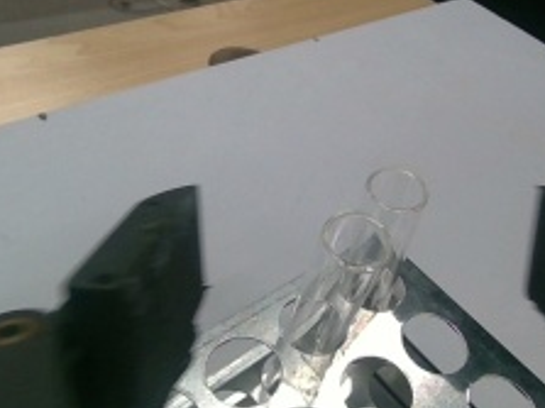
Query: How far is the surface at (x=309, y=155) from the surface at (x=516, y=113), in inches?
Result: 7 inches
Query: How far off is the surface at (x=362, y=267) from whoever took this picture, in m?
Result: 0.11 meters
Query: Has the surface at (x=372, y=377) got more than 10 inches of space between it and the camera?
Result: Nope
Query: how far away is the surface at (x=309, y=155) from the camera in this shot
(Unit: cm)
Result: 30 centimeters
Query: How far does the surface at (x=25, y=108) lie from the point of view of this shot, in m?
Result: 0.32 meters
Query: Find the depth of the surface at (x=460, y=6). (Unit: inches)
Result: 19 inches
